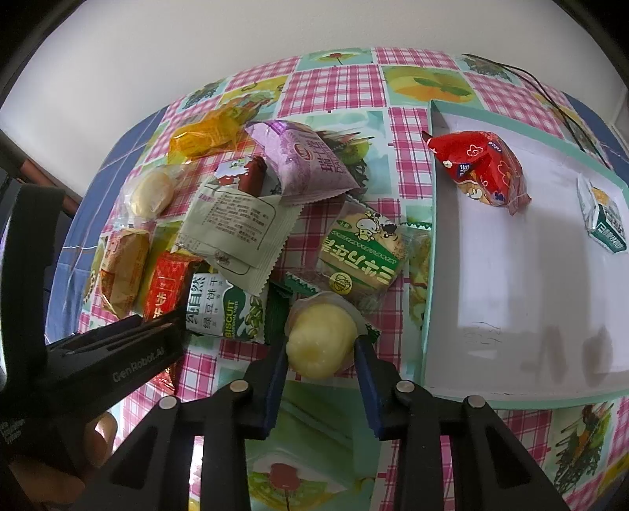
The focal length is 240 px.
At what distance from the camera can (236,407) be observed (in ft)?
0.223

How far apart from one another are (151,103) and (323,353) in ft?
2.198

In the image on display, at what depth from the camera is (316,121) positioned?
0.212 metres

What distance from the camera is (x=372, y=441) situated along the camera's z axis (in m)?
0.116

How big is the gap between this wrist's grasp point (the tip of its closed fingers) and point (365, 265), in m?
0.050

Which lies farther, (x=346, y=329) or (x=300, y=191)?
(x=300, y=191)

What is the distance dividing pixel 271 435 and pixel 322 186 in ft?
0.539

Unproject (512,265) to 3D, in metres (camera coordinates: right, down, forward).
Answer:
(0.132, -0.008, 0.126)

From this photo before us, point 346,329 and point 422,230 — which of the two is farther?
point 422,230

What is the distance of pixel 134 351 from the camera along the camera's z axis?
0.323 ft

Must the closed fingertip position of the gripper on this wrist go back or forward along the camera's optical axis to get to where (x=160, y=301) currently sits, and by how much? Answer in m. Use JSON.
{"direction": "forward", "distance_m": 0.038}

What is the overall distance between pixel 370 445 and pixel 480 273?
12.7 cm

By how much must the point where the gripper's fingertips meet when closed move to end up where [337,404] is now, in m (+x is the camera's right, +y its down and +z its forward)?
(0.010, 0.039, 0.000)

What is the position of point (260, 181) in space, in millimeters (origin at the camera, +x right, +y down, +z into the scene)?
(-49, -80, 188)

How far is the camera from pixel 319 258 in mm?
141

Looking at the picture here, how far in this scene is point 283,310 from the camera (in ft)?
0.499

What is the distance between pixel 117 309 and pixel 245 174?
0.172 meters

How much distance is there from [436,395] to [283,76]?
406 millimetres

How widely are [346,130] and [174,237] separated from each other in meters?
0.197

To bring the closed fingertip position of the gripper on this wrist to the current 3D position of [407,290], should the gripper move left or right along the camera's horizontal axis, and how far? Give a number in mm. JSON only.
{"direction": "right", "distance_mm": 54}

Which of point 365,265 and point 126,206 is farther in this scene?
point 126,206

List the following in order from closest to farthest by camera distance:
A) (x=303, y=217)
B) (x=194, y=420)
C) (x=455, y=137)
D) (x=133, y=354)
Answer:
(x=194, y=420)
(x=133, y=354)
(x=455, y=137)
(x=303, y=217)

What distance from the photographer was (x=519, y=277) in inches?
4.83

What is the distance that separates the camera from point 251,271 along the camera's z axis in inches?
5.39

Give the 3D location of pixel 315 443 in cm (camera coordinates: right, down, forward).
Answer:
(-0.2, 10.1, 12.1)

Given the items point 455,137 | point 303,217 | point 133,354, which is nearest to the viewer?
point 133,354

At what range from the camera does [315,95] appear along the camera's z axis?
0.741 feet
